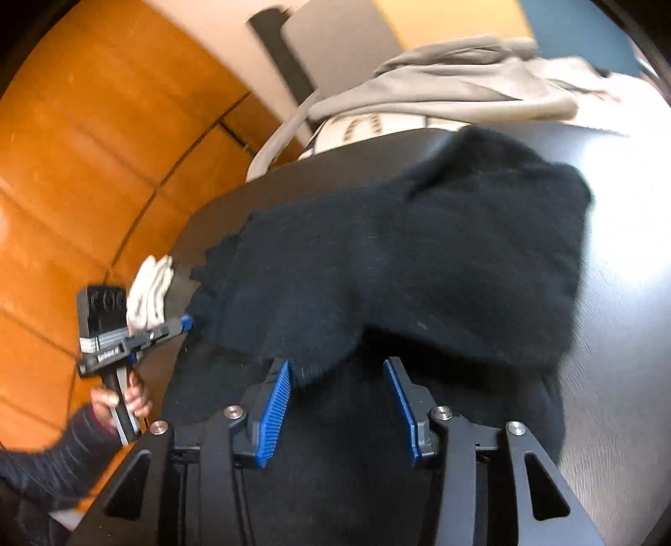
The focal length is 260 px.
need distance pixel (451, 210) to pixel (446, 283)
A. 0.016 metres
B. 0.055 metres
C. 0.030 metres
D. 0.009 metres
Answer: B. 0.055 metres
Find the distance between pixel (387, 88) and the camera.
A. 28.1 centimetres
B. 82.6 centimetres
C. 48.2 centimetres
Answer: C. 48.2 centimetres
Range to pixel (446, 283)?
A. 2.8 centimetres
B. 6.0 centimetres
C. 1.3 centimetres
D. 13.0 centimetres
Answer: D. 13.0 centimetres
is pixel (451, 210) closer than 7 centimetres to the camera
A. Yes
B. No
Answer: B. No
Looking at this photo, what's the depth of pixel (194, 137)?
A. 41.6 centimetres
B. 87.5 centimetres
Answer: B. 87.5 centimetres
